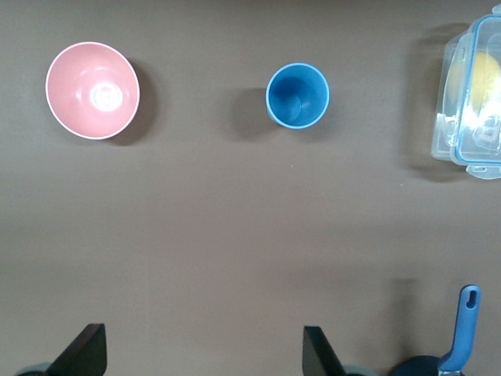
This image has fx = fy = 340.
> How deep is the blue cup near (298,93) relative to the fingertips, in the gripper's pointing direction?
376 millimetres.
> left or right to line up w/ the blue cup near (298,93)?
Right.
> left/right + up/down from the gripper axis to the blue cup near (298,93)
Right 120 millimetres and up 197 millimetres.
